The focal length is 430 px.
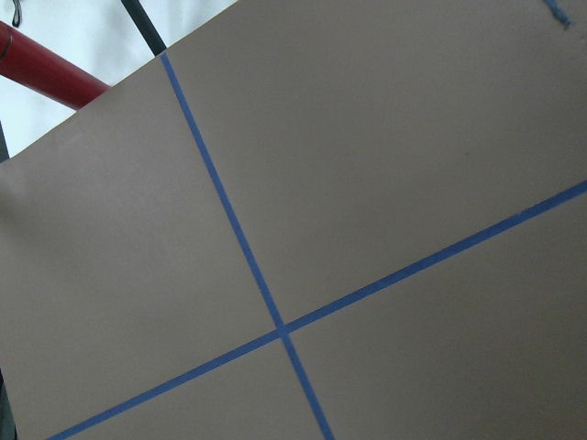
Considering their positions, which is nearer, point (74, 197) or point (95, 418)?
point (95, 418)

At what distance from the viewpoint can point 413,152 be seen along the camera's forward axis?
0.438m

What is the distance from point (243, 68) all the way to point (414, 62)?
0.650 feet

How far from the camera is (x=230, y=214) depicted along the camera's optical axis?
0.493m

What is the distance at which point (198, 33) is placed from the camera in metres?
0.540

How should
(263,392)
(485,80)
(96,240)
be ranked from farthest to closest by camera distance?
(96,240), (263,392), (485,80)

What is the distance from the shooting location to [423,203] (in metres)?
0.429

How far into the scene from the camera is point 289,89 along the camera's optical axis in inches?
19.33

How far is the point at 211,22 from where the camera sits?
53.7 centimetres

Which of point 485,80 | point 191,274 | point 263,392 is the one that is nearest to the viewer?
point 485,80

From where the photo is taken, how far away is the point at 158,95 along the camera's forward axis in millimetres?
545

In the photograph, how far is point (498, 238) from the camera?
1.325 feet

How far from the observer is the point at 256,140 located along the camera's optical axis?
0.495 meters

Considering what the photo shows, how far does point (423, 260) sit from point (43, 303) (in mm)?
482

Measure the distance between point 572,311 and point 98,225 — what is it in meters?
0.532

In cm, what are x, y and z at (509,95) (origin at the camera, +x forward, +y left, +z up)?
(41.7, -21.1, 12.4)

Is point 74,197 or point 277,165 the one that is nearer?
point 277,165

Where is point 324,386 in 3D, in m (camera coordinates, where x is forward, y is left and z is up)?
(0.436, -0.031, -0.168)

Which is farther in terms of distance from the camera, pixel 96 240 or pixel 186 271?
pixel 96 240

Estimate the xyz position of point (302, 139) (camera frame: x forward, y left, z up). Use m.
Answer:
(0.478, -0.009, 0.093)

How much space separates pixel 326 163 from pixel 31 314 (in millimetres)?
437

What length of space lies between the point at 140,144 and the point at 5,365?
34.8cm

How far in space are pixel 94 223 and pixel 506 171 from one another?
0.485 m
